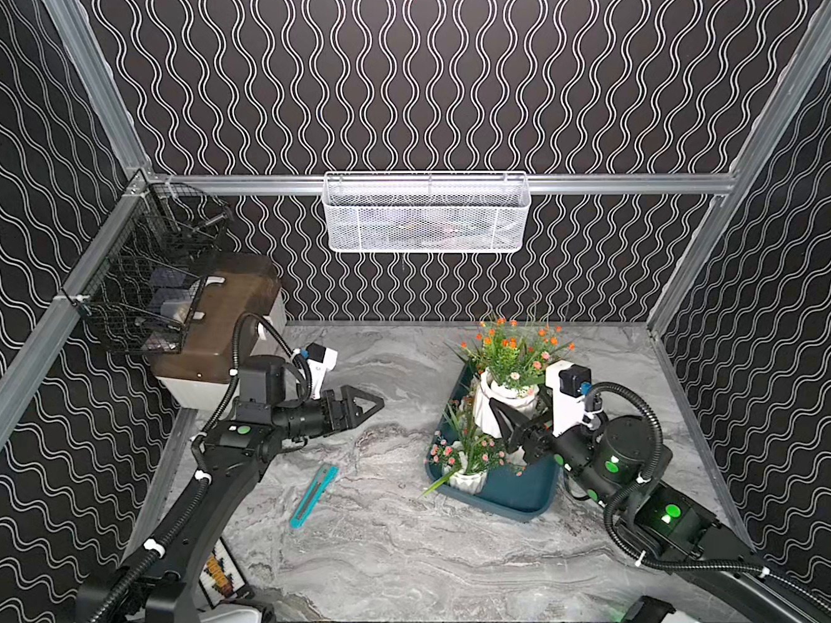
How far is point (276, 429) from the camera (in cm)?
62.9
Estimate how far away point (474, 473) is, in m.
0.874
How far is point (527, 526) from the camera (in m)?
0.891
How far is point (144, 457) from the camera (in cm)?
96.9
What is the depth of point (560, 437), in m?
0.599
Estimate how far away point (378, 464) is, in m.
0.976
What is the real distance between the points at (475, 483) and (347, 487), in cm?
25.9
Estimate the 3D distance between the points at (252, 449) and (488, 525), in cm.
51.3
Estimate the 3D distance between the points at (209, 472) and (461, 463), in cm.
49.5
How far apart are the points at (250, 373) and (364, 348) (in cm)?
56.7
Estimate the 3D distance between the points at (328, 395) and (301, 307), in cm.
60.2
